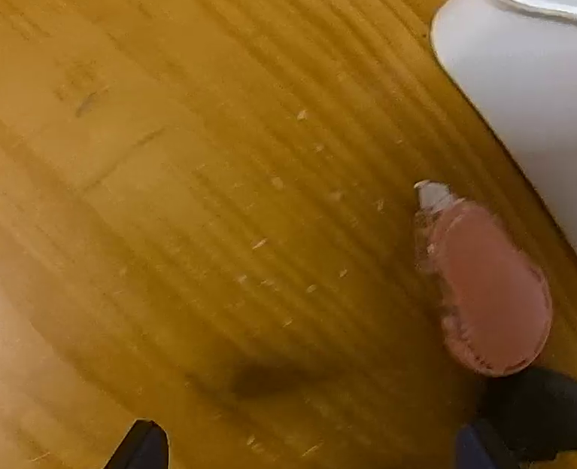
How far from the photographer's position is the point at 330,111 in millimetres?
161

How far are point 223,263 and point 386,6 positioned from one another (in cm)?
12.0

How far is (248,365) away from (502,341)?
0.093 meters

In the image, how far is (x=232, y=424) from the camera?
149 millimetres

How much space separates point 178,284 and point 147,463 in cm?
6.5

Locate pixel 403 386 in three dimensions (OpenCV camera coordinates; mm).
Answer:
(43, 56, 163)

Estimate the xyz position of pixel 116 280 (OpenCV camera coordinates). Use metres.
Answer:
(-0.056, 0.014, 0.143)

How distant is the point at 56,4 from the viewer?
140 mm

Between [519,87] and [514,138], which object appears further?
[514,138]

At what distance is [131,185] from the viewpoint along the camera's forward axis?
0.145 metres

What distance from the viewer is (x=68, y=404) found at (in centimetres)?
13.7

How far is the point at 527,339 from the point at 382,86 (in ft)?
0.363

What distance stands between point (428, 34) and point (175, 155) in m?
0.111

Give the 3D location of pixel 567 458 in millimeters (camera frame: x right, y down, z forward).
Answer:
(142, 108, 182)

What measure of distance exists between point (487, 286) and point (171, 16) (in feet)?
0.486

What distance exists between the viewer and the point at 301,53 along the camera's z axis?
0.159 meters

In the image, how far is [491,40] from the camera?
13.2 cm

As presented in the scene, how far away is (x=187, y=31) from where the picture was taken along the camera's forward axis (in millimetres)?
151

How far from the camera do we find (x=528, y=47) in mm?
121

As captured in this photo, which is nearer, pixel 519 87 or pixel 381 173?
pixel 519 87
